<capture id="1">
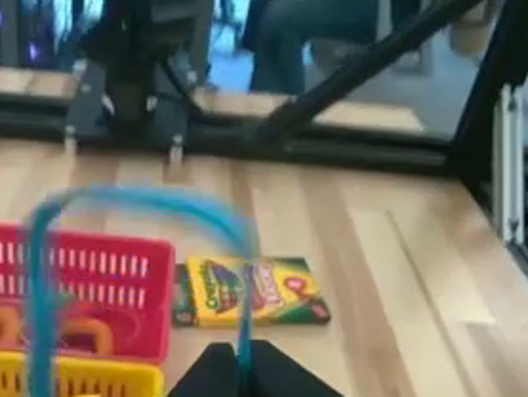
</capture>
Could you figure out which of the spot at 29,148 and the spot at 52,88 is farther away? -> spot at 52,88
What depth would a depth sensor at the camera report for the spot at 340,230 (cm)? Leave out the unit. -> 57.7
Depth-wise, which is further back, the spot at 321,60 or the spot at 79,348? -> spot at 321,60
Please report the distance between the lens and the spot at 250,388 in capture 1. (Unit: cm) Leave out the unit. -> 8.7
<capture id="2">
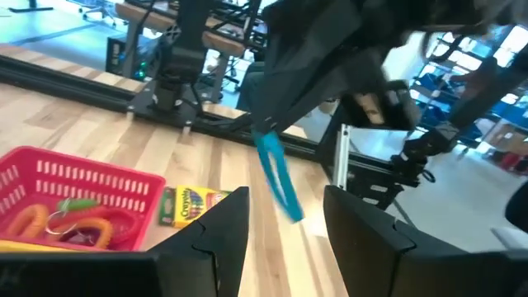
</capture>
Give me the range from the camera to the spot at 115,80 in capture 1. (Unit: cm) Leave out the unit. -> 61.3
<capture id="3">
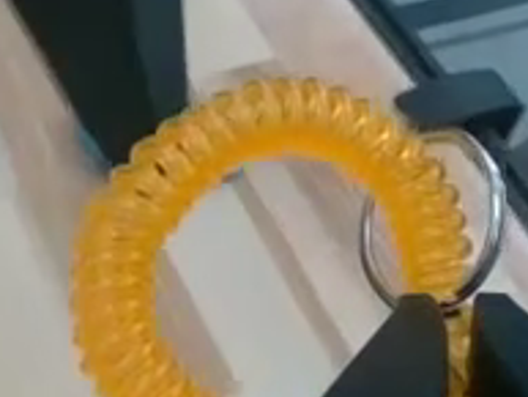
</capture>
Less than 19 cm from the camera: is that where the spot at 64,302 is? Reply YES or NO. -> NO
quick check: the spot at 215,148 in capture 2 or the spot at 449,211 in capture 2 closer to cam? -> spot at 215,148 in capture 2
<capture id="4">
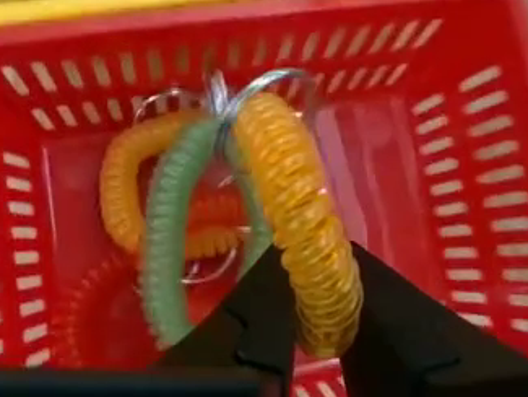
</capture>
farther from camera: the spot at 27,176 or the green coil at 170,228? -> spot at 27,176
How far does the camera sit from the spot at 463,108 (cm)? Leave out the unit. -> 15.9
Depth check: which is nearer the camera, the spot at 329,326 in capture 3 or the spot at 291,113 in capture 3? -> spot at 291,113 in capture 3
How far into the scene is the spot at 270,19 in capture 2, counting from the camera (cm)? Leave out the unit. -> 16.3
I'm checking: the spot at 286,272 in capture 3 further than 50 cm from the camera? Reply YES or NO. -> NO
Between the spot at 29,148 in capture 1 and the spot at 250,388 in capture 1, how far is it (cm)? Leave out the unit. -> 58.5
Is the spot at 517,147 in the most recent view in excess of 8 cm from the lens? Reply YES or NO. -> YES
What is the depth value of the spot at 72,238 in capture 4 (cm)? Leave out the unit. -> 16.1
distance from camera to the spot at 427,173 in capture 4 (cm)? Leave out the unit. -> 17.9
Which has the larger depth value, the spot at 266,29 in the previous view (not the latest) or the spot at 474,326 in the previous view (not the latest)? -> spot at 266,29 in the previous view (not the latest)
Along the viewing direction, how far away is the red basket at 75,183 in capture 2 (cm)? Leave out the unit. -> 30.1
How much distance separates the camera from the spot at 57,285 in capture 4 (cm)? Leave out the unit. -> 15.8
